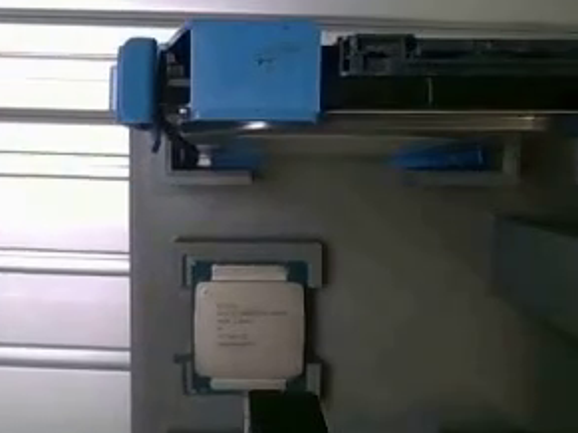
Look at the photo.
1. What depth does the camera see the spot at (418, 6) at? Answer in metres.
0.316 m
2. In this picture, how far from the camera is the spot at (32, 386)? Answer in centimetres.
31.8 cm
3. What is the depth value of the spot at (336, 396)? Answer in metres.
0.320 m
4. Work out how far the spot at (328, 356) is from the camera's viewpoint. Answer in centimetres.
31.9 cm
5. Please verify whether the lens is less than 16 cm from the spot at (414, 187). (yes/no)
No
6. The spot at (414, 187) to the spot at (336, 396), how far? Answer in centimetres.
8.9 cm
